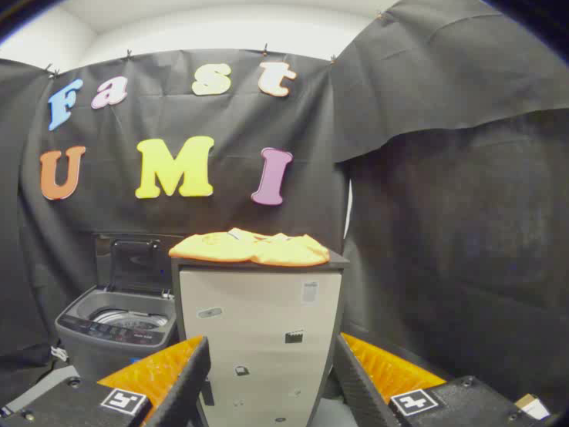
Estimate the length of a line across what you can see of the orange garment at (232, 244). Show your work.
Real size ≈ 33.5 cm
Edge pixels: (181, 241), (328, 252)
Apparent size = √((328 - 181)² + (252 - 241)²) = 147 px
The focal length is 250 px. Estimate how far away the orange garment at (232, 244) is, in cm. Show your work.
Distance = focal length · real size / apparent size = 250 · 33.5 / 147 = 57.0 cm
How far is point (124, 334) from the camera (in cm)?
50.8
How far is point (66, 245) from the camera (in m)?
0.933
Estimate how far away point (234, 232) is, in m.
0.705
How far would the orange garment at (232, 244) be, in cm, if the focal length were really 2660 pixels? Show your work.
Distance = focal length · real size / apparent size = 2660 · 33.5 / 147 = 606.2 cm
